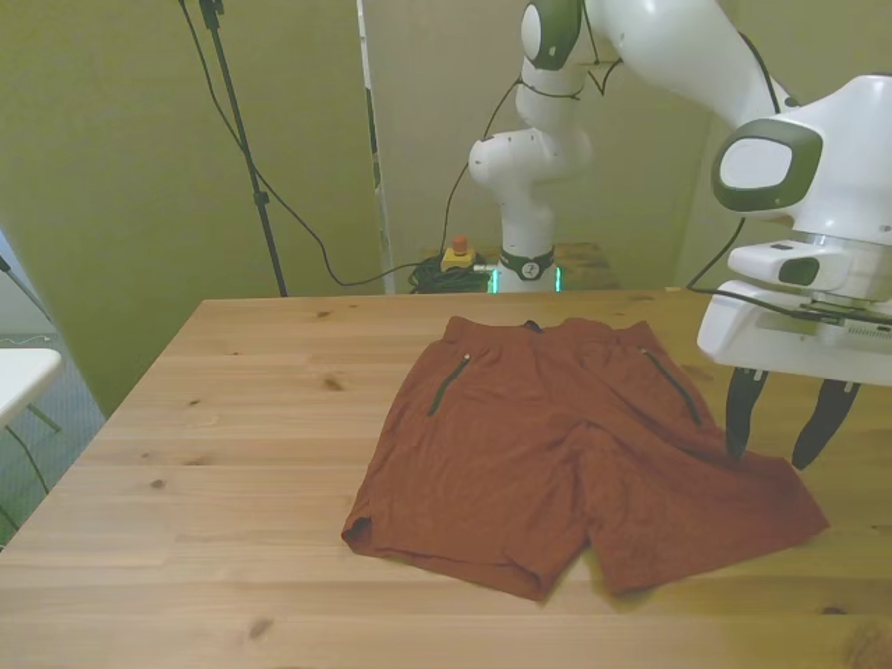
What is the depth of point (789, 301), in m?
0.466
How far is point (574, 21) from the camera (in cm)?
71.1
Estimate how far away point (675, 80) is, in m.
0.632
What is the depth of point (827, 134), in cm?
45.8
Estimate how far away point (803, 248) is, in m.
0.466
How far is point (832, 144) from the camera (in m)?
0.453
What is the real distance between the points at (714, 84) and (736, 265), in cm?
27.0
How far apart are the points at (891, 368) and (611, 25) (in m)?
0.479
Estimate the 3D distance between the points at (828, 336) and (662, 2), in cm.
39.1
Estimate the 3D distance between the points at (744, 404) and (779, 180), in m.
0.202
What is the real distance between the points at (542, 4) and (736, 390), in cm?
55.2
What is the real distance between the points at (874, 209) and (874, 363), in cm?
14.5
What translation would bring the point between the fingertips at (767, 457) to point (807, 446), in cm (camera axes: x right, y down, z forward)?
3.7, -1.2, -0.5
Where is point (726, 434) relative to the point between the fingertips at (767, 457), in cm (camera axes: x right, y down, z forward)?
-4.0, -2.3, 0.0
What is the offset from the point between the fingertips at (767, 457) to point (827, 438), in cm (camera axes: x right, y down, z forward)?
4.8, -2.2, -1.6
